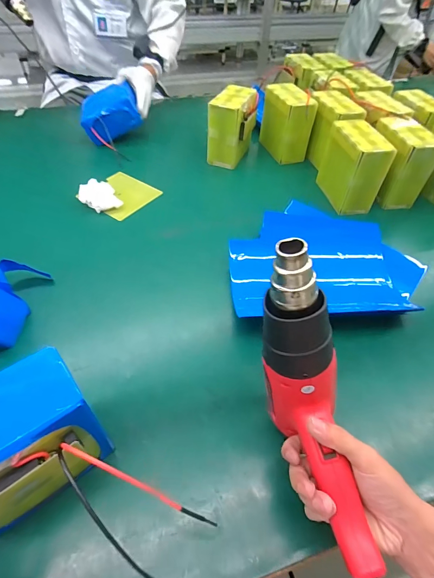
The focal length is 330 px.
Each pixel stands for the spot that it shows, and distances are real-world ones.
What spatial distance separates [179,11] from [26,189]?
696 millimetres

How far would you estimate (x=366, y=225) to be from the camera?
61.0 cm

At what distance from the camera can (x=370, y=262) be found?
23.19 inches

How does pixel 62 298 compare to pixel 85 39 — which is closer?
pixel 62 298

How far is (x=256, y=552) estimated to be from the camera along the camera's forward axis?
0.332 meters

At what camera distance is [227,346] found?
508 mm

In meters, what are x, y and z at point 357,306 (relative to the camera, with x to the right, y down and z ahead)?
(0.216, 0.026, 0.507)

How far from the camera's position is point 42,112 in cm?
103.2

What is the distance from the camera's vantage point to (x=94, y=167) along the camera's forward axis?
2.681 feet

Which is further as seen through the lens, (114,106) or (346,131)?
(114,106)

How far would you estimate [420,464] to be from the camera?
39.2cm

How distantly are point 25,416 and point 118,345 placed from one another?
0.226 meters

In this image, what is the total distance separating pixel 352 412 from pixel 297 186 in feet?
1.841

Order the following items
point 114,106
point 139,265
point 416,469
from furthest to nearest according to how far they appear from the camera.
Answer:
1. point 114,106
2. point 139,265
3. point 416,469

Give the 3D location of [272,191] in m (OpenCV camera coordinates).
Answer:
(0.135, -0.240, 0.807)

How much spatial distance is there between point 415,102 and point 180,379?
2.787ft

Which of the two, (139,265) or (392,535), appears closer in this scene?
(392,535)

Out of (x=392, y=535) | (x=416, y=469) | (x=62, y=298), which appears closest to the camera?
(x=392, y=535)

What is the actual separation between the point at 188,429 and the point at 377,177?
584 mm

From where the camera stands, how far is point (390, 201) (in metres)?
0.720

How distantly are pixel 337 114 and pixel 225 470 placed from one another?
2.421 feet

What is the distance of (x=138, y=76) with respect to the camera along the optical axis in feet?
2.837

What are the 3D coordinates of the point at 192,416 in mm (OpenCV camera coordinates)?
(-32, 167, 430)
